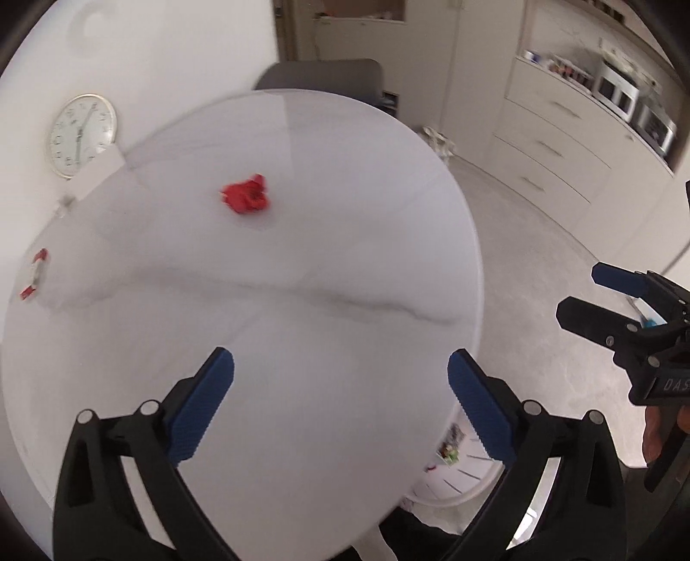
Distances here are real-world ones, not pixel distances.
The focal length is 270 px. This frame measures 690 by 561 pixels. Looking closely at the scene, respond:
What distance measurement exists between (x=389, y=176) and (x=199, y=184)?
34.8 centimetres

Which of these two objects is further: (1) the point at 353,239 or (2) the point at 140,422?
(1) the point at 353,239

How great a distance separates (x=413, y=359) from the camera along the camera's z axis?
26.0 centimetres

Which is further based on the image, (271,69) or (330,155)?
(271,69)

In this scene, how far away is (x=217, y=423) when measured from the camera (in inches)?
8.87

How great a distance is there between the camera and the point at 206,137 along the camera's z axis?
53.6cm

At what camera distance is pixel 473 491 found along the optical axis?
12.70 inches

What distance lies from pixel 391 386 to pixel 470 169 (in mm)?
1894

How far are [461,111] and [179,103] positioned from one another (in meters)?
1.677

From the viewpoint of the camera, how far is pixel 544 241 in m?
1.309

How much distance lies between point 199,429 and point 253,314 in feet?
0.734

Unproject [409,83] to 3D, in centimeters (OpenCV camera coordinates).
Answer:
(50.8, -146.3, 153.1)

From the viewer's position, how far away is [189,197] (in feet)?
1.343

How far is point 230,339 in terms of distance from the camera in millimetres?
274

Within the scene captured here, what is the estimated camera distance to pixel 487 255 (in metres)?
1.255

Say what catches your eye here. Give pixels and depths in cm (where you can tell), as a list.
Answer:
- white marble-patterned desk (302, 303): 29.7 cm
- round white clock (81, 137)
- grey chair (320, 79): 69.4 cm
- crumpled red paper ball (245, 195): 34.4 cm

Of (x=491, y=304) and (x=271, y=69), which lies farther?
(x=491, y=304)

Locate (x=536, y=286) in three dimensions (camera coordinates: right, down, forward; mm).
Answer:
(1050, 29, 1149)
